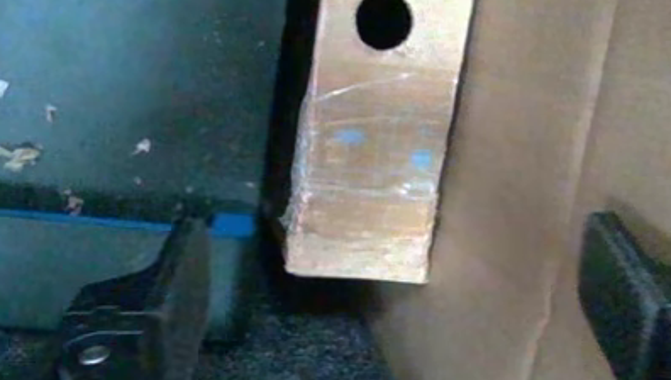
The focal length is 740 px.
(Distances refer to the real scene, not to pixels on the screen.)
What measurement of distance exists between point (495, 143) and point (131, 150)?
113 mm

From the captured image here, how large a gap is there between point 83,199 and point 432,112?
113 millimetres

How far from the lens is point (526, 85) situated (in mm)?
181

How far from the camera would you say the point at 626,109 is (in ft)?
0.488

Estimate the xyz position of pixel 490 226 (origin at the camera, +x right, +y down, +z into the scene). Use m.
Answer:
(0.041, 0.010, 0.193)

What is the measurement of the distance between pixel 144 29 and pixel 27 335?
0.100 metres

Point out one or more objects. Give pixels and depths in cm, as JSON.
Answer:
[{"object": "cardboard box", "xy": [400, 53], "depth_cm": 20.3}]

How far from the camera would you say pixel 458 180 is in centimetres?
20.9

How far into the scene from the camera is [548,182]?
6.73 inches

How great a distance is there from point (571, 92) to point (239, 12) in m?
0.108

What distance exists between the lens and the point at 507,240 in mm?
186

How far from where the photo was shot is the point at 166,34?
225 millimetres

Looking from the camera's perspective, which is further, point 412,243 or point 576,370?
point 412,243

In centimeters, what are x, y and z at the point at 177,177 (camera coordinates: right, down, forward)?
(-5.1, -0.4, 23.9)

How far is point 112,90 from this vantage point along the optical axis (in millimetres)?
227

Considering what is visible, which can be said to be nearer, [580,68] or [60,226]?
[580,68]

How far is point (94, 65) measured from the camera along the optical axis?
0.224m

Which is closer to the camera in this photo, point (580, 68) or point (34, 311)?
point (580, 68)
